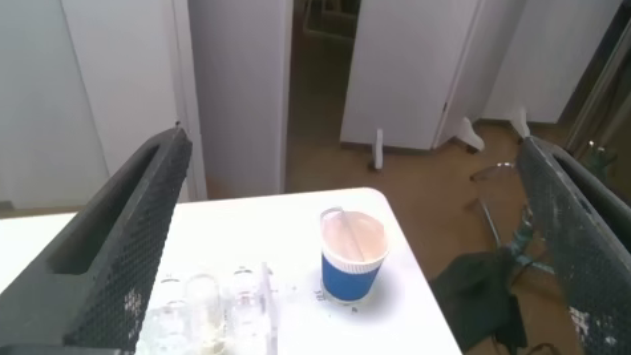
Estimate depth: the white tube at (210, 319). (Unit: cm) 39.1
Between point (182, 297) and point (404, 104), which is nearer the lens? point (182, 297)
does point (352, 247) sit further than 19 cm away from the lens
Return a boolean. True
Which is the more faraway one, point (290, 184) or point (85, 117)? point (290, 184)
State how much farther from the camera point (558, 59) is than point (423, 322). (Unit: cm) 138.1
Between point (423, 322) and the white tube at (210, 319), how far is it? (Unit: cm) 24.6
